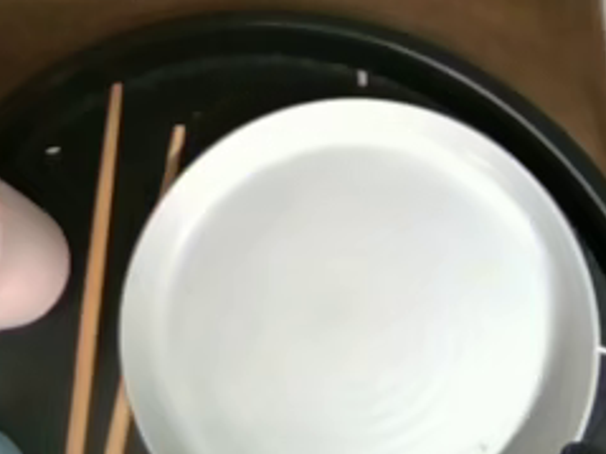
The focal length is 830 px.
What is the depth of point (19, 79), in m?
0.423
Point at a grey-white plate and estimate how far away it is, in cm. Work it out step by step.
Pixel: (361, 323)
Opposite edges: (122, 339), (597, 339)
Apparent size = 597 - 122 = 475 px
True size: about 18.6 cm
Depth = focal length * true size / apparent size = 830 * 18.6 / 475 = 32.5 cm
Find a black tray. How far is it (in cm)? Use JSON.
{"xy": [214, 69], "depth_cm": 38.6}
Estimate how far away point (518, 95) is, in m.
0.326
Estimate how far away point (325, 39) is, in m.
0.359
